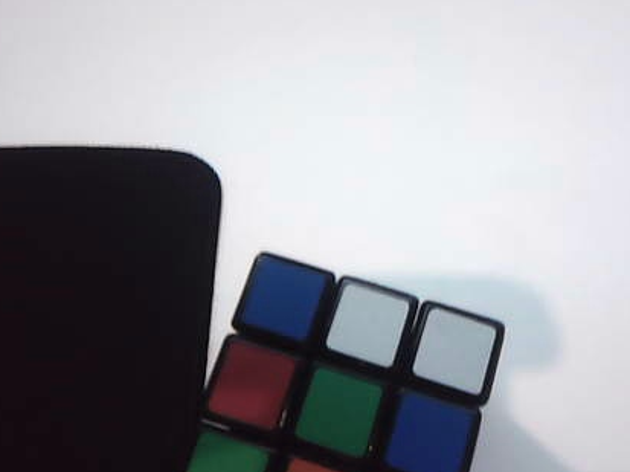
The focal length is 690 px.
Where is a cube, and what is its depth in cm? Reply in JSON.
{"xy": [456, 342], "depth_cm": 14.7}
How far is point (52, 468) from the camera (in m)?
0.19
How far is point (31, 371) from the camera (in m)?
0.20
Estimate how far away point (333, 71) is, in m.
0.23
